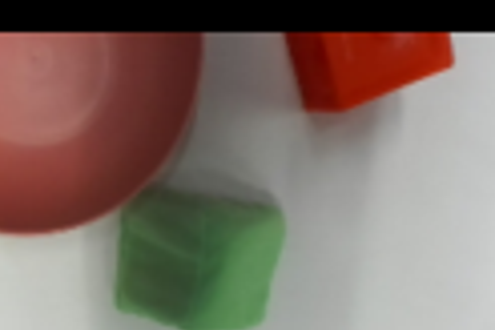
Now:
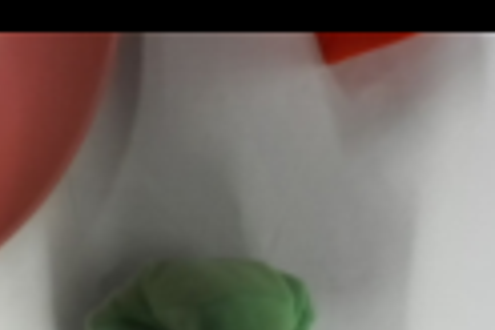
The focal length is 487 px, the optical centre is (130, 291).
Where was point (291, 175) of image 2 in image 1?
[277, 175]
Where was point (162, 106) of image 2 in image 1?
[204, 129]
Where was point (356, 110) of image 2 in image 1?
[318, 140]
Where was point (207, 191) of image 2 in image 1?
[226, 181]
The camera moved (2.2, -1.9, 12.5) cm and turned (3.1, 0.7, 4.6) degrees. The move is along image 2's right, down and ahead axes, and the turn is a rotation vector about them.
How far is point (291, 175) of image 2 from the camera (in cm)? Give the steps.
Match in image 1: (277, 175)
Lens distortion: small
Corrected for the turn = (277, 175) rotated by (-3.1, -0.7, -4.6) degrees = (260, 192)
Disparity in x = 260 - 291 = -31 px
Pixels from centre = 260 - 130 = 130 px
Depth = (focal length * move right - pixels from centre * move ahead) / disparity = (487 * 2.2 - 130 * 12.5) / (-31) = (1071.4 - 1625) / (-31) = -553.6 / (-31) = 17.9 cm
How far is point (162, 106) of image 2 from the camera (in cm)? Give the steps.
Match in image 1: (204, 129)
Lens distortion: small
Corrected for the turn = (204, 129) rotated by (-3.1, -0.7, -4.6) degrees = (185, 153)
Disparity in y = 153 - 106 = 47 px
Pixels from centre = 153 - 291 = -138 px
Depth = (focal length * move down - pixels from centre * move ahead) / disparity = (487 * (-1.9) - (-138) * 12.5) / 47 = (-925.3 - (-1725)) / 47 = 799.7 / 47 = 17.0 cm
